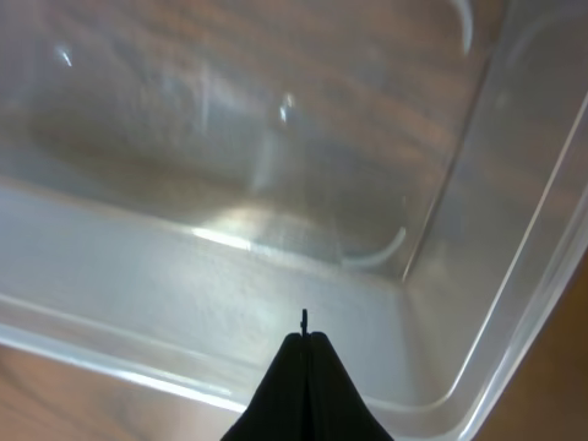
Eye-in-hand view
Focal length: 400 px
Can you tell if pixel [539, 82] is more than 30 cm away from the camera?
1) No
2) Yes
1

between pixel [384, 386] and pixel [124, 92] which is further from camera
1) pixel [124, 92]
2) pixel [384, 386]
2

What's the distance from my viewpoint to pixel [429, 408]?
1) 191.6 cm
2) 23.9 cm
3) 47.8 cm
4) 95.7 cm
2

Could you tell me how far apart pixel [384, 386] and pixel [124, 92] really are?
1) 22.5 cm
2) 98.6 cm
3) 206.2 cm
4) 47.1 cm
1

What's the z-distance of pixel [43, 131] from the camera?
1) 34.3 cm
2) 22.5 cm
2

